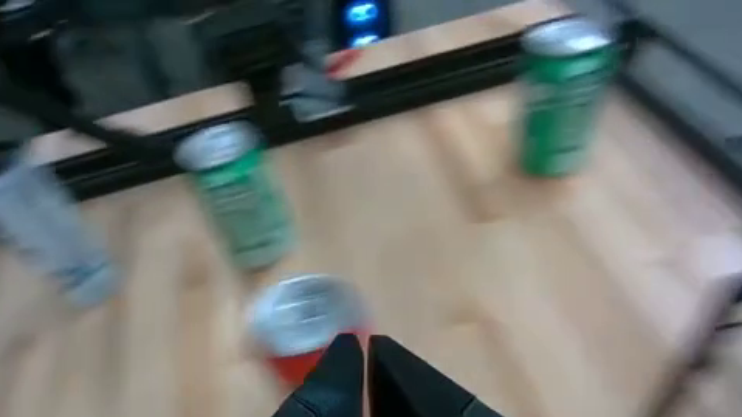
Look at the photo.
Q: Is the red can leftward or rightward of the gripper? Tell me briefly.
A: Confirmed: left.
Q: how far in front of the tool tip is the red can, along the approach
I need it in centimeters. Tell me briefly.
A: Still 14.8 cm.
